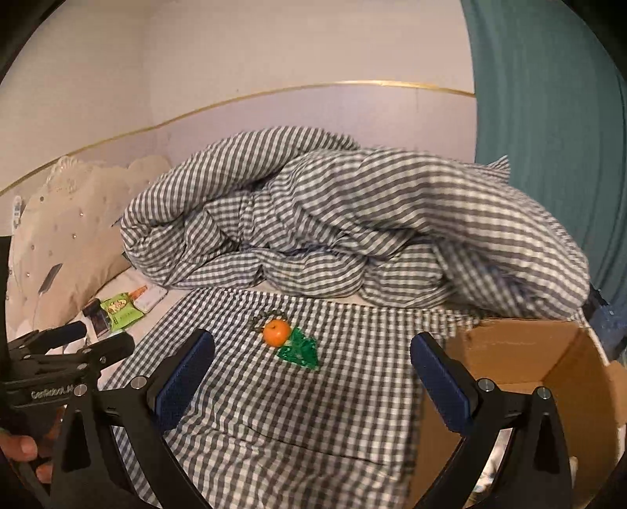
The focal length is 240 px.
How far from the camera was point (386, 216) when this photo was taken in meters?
0.407

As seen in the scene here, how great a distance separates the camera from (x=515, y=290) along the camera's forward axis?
0.287 m

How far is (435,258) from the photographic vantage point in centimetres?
42.8

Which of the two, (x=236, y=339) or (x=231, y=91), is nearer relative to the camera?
(x=236, y=339)

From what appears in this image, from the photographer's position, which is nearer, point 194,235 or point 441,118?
point 194,235

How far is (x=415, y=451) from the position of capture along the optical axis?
0.796 ft

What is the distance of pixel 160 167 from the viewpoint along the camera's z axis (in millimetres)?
1362

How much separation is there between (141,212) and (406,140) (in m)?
1.203

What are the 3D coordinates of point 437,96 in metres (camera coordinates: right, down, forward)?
(0.630, -0.844, 0.895)

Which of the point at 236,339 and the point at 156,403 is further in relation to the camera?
the point at 236,339

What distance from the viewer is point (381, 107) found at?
1018 mm

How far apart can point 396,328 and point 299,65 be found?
131.7cm

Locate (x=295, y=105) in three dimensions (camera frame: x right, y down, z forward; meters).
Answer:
(-0.098, -0.853, 1.112)

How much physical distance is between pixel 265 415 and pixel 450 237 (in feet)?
1.374

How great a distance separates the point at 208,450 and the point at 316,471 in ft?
0.532

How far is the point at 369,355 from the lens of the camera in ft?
1.355

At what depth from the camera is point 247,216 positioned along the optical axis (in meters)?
0.570
